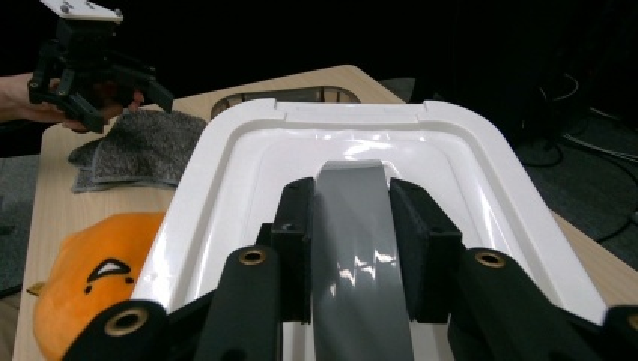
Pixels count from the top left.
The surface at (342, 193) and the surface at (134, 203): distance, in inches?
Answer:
16.1 inches
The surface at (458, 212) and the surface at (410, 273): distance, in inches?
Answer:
3.4 inches
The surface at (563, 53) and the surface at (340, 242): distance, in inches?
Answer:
75.0 inches
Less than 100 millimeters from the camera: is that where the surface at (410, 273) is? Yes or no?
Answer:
yes
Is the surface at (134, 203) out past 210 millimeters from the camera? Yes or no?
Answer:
yes
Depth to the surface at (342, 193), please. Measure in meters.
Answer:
0.096 meters
